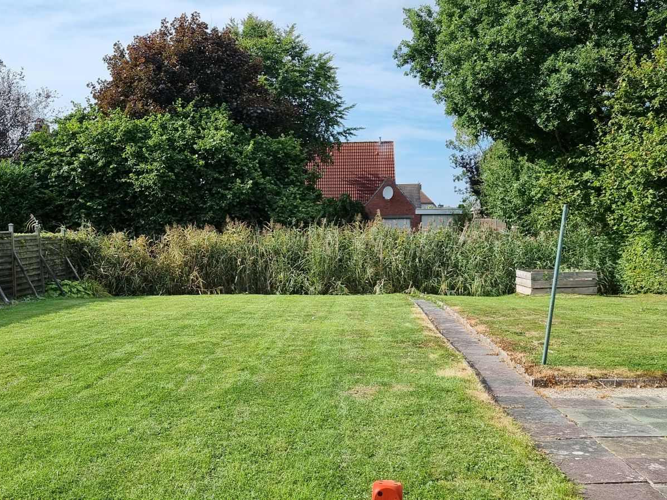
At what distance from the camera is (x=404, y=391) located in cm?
438

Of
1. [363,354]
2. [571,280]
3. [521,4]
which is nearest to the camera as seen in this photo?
[363,354]

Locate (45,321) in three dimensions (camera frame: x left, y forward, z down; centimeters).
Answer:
(398, 751, 99)

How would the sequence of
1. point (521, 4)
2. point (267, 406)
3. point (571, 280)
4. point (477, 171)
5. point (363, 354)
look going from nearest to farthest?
point (267, 406)
point (363, 354)
point (571, 280)
point (521, 4)
point (477, 171)

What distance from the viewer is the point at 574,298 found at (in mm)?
11278

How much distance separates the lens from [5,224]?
1508 cm

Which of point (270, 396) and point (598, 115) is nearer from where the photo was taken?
point (270, 396)

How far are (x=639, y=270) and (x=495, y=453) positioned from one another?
10926 millimetres

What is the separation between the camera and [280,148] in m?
18.3

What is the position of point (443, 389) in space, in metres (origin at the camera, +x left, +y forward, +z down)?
(-0.89, 4.43, 1.13)

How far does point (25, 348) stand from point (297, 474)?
412 cm

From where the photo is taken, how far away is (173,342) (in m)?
6.16

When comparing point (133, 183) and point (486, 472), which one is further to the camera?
point (133, 183)

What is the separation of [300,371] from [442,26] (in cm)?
1554

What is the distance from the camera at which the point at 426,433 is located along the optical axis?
139 inches

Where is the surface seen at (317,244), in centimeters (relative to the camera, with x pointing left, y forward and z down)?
(36, 1243, -12)

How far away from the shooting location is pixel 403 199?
34906 millimetres

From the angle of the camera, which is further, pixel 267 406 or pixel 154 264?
pixel 154 264

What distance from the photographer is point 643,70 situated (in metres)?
12.0

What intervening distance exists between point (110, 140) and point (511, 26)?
11.5m

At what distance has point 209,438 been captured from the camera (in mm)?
3429

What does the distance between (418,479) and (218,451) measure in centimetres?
118

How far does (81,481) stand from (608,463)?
289 cm
